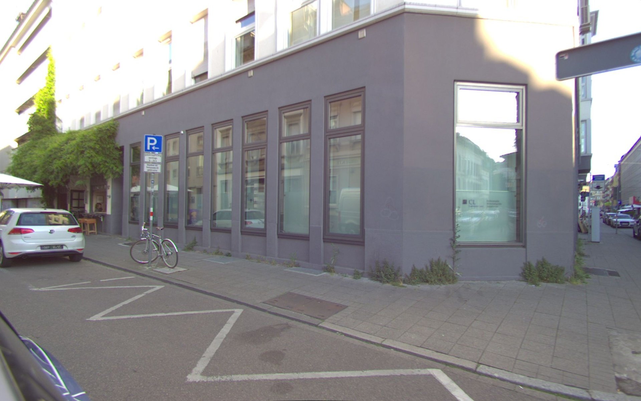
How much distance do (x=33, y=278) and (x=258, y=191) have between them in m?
5.44

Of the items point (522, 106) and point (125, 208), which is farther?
point (125, 208)

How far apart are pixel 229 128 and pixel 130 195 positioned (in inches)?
244

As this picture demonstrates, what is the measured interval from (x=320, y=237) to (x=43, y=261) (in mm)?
8070

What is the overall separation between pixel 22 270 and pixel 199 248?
13.7ft

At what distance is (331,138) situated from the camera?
7.69 metres

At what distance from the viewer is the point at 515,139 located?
6993 millimetres

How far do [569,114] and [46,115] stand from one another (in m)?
25.7

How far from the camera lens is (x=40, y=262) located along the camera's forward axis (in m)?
9.28

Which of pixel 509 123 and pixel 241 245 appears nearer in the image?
pixel 509 123

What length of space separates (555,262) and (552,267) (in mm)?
131

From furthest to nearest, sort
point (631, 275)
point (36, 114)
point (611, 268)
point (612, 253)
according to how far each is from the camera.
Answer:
1. point (36, 114)
2. point (612, 253)
3. point (611, 268)
4. point (631, 275)

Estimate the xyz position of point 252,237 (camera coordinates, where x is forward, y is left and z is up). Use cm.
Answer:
(898, 169, -99)

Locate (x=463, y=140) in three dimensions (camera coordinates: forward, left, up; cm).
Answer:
(686, -306, 118)

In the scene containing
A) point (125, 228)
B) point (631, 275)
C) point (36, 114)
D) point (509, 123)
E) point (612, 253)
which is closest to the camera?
point (509, 123)

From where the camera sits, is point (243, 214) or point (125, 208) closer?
point (243, 214)

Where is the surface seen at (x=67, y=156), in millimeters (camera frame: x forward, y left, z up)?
(13886, 10333, 1727)

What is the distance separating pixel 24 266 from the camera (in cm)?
851

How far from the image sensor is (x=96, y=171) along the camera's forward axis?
14161 millimetres

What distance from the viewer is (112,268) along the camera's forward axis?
848cm

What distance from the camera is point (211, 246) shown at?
10117 millimetres

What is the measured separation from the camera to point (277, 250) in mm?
8325

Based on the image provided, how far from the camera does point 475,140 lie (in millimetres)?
6927
